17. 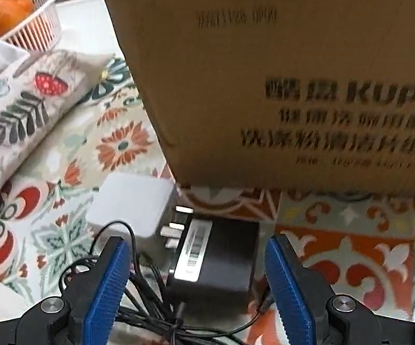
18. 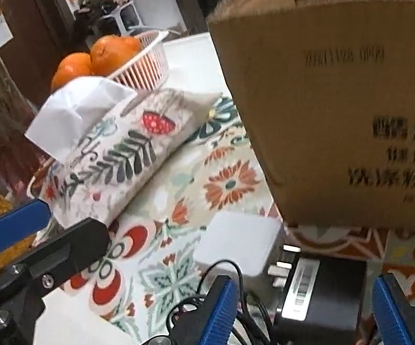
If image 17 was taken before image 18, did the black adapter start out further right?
no
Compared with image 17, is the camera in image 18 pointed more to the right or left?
left
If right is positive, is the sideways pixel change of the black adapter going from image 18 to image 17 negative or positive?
negative
